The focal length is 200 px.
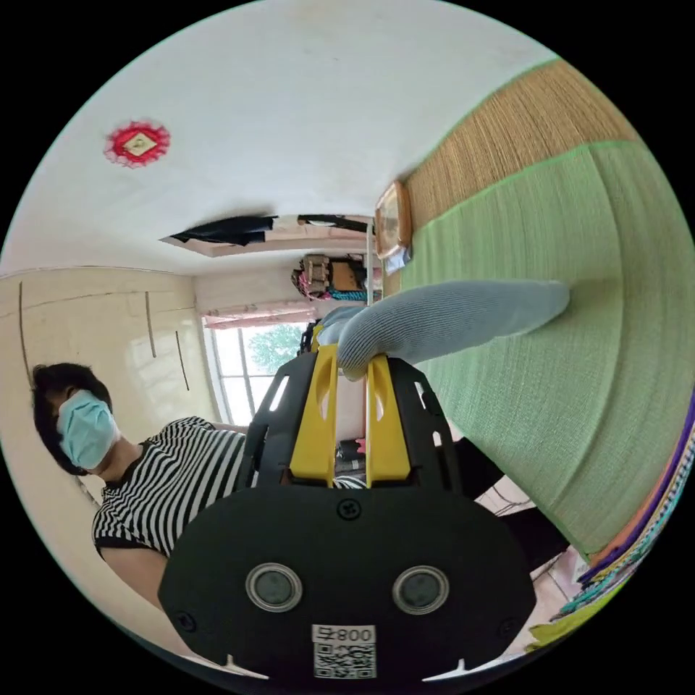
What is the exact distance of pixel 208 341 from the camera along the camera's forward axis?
12.079 feet

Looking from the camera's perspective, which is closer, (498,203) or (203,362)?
(498,203)

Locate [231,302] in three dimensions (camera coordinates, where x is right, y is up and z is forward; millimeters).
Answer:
(-2210, 986, 3484)

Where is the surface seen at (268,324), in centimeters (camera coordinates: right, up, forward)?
(-143.0, 52.9, 355.5)

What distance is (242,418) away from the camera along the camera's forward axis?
4.34m

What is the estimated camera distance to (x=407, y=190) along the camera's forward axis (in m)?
0.83

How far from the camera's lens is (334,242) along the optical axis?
2442 millimetres

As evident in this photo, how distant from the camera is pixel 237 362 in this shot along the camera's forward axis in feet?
13.27

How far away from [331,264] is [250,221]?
67.07 inches

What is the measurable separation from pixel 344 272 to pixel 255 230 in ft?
5.69

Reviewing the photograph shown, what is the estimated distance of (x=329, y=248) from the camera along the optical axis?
2.48 meters

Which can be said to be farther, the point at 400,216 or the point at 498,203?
the point at 400,216

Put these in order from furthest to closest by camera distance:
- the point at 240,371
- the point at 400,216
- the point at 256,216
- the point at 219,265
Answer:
the point at 240,371 → the point at 219,265 → the point at 256,216 → the point at 400,216

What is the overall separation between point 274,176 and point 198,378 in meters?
4.06

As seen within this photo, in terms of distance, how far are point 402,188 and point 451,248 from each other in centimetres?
50.8

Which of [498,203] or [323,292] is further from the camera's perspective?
[323,292]

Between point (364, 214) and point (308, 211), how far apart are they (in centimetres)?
44.0

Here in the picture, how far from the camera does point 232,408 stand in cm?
427.9

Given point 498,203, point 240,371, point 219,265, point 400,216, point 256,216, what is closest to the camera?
point 498,203

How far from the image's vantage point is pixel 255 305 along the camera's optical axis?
3.52 m

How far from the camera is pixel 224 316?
345.7 cm

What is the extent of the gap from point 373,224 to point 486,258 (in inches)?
42.03

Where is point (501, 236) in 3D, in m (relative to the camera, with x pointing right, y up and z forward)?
(0.410, 0.309, 0.390)
